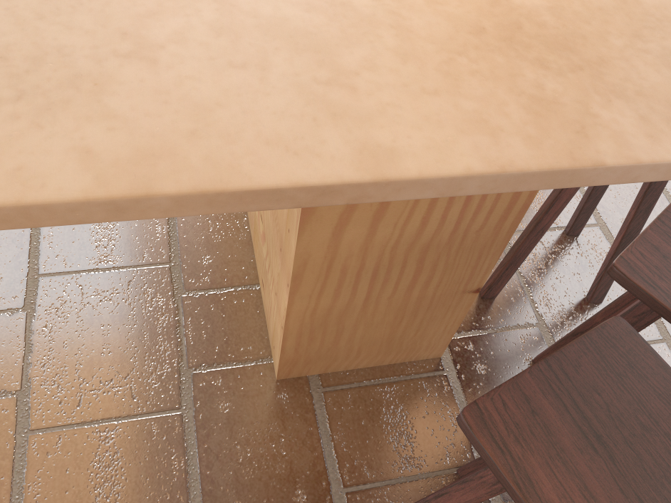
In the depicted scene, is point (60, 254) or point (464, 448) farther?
point (60, 254)

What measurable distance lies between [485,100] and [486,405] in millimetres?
482

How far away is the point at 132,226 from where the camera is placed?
2174 mm

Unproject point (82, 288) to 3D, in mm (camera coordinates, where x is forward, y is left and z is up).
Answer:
(2002, 802, -116)

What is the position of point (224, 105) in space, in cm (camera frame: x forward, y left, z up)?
(75, 13, 17)

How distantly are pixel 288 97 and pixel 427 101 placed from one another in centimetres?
18

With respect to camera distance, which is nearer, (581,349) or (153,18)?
(153,18)

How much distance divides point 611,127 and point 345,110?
1.16 ft

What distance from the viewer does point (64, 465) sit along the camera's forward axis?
5.50 feet

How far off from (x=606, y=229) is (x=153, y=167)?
220cm

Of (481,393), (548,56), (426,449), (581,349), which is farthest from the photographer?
(481,393)

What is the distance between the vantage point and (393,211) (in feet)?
4.42

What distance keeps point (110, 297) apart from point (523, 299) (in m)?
1.39

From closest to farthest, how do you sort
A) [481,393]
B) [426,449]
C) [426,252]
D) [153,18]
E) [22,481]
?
1. [153,18]
2. [426,252]
3. [22,481]
4. [426,449]
5. [481,393]

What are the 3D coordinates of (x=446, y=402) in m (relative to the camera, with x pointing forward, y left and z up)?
(1.94, -0.34, -0.47)

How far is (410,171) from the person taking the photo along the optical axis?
73cm

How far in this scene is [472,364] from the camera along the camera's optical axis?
2.03 meters

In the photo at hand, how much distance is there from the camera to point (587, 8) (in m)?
1.00

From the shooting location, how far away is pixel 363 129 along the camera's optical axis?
29.9 inches

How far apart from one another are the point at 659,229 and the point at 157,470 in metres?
1.37

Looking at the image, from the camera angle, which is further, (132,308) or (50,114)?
(132,308)

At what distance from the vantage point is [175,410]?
5.93 ft

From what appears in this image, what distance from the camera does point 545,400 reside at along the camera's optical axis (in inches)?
40.5
